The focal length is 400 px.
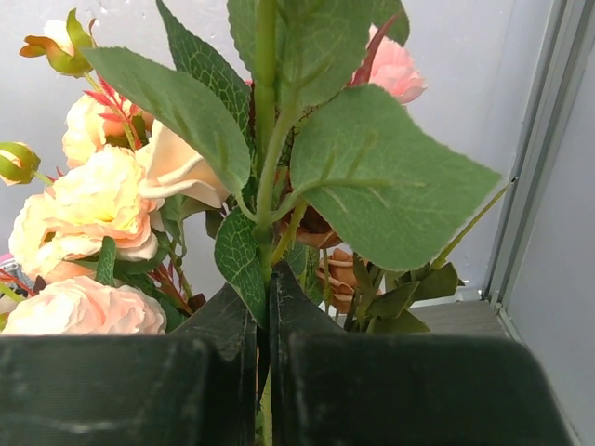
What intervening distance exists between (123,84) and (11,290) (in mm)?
154

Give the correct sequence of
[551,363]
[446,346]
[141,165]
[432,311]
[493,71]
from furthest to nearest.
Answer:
[432,311], [551,363], [493,71], [141,165], [446,346]

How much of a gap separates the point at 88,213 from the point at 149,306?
58mm

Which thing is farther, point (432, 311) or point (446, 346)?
point (432, 311)

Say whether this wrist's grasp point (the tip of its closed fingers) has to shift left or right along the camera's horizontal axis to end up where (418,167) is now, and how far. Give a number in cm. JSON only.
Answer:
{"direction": "right", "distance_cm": 3.8}

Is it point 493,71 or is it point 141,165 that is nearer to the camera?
point 141,165

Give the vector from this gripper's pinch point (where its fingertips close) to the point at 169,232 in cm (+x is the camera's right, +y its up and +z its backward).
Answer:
(-6.3, 1.2, -8.3)

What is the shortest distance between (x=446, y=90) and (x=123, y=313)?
42.3 cm

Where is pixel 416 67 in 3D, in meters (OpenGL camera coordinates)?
(0.129, 0.169, -0.442)

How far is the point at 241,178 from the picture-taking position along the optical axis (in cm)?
9.9

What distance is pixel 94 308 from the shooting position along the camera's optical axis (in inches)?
6.41

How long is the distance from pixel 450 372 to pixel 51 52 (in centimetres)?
24.6

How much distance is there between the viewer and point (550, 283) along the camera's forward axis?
52.6cm

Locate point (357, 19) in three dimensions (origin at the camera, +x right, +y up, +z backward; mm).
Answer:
(13, 44, -88)

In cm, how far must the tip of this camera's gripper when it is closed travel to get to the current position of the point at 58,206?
12.3

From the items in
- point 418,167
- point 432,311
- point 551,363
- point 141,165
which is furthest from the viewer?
point 432,311

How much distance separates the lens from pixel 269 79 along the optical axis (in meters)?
0.093

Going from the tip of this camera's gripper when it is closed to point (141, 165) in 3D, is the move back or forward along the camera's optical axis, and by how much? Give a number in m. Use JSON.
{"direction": "forward", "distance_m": 0.063}

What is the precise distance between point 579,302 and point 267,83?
0.516 m

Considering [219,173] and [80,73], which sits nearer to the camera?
[219,173]

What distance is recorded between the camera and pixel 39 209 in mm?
267

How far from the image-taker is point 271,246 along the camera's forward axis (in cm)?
11.1

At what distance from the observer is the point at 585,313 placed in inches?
18.33

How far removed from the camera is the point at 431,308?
632 mm

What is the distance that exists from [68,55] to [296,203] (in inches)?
7.05

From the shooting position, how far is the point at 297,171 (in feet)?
0.326

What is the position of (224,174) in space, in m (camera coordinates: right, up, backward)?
(-0.018, 0.012, -0.097)
